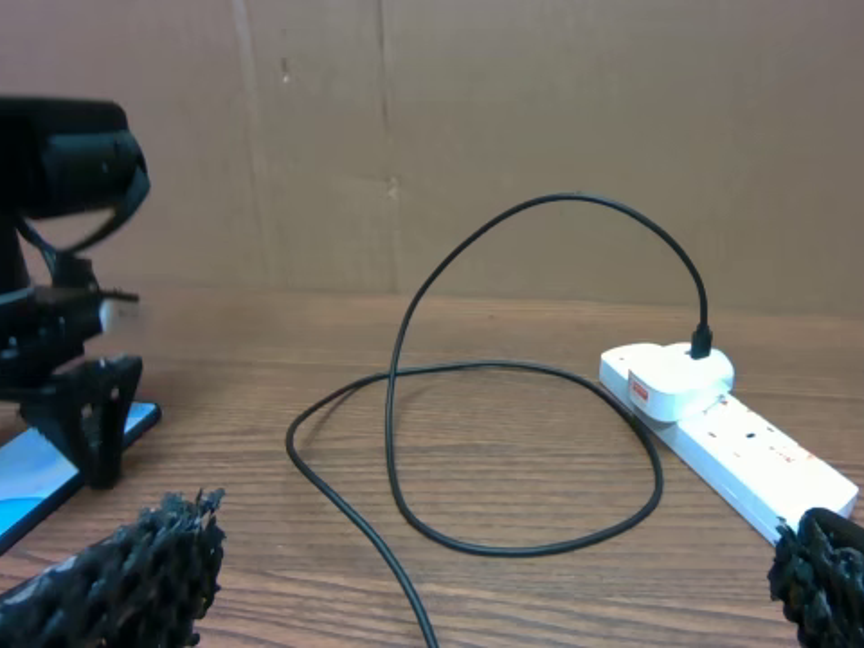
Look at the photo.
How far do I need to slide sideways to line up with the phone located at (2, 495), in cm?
30 cm left.
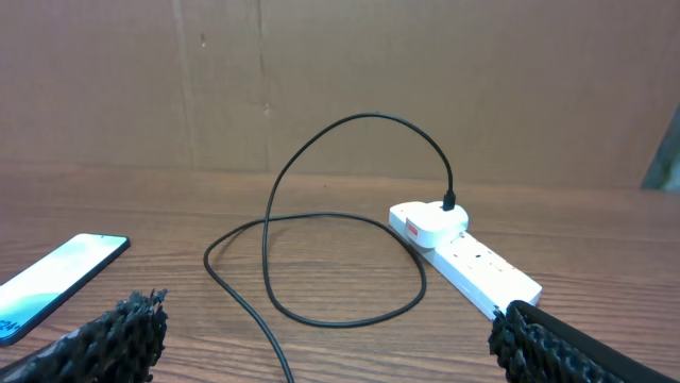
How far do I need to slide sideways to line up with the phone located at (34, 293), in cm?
31 cm left.
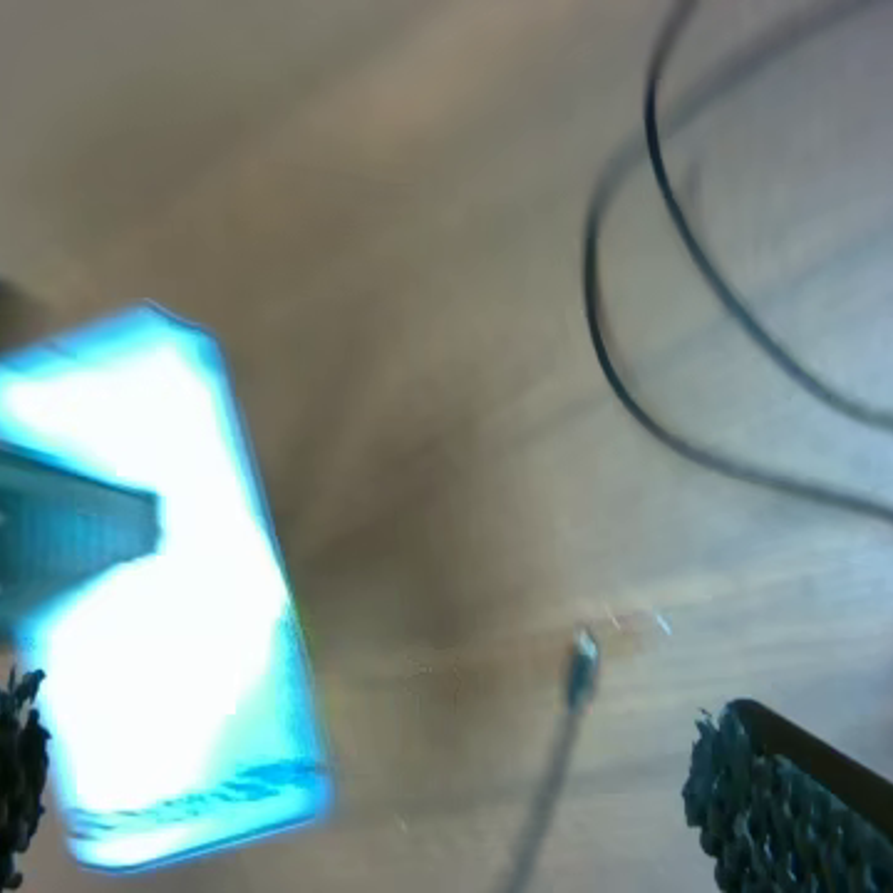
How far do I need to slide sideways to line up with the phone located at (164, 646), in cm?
7 cm left.
